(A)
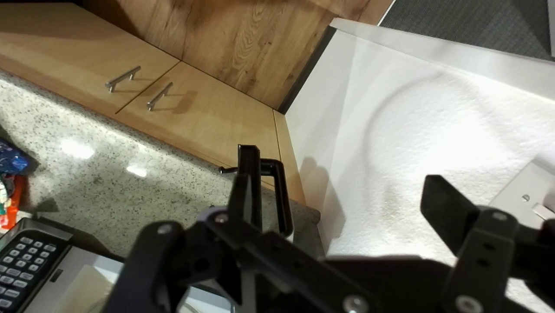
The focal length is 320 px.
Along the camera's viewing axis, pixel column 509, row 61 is 398 mm out.
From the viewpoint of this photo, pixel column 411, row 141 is 526 mm away.
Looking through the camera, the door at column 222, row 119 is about 972 mm away.
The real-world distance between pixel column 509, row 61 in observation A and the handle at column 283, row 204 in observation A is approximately 341 mm.
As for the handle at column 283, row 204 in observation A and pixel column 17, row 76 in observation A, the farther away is pixel column 17, row 76 in observation A.
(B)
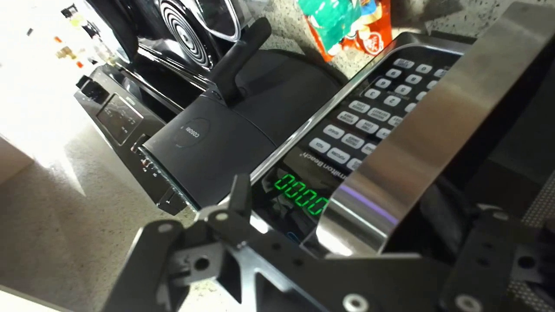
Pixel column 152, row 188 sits 650 mm from the camera.
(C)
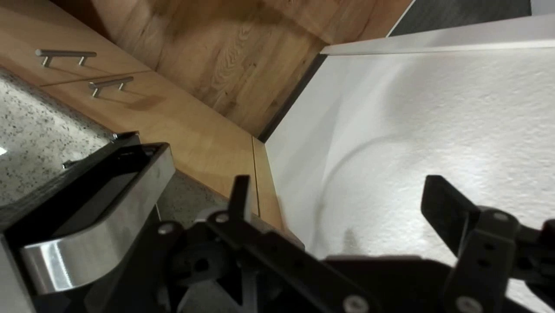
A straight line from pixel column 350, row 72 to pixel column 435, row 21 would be 510 mm long.
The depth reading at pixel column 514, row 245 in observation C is 95 mm.
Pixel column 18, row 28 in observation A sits 751 mm from the camera.
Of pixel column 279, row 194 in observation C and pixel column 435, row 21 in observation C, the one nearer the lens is pixel column 279, row 194 in observation C.
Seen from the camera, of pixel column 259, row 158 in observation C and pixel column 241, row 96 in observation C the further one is pixel column 241, row 96 in observation C.
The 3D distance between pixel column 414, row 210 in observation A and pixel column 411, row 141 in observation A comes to 126 mm.
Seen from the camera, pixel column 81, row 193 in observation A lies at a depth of 616 mm.
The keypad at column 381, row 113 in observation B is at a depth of 265 mm.
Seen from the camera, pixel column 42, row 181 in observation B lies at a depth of 994 mm.
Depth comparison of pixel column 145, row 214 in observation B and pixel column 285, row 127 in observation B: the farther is pixel column 145, row 214 in observation B.
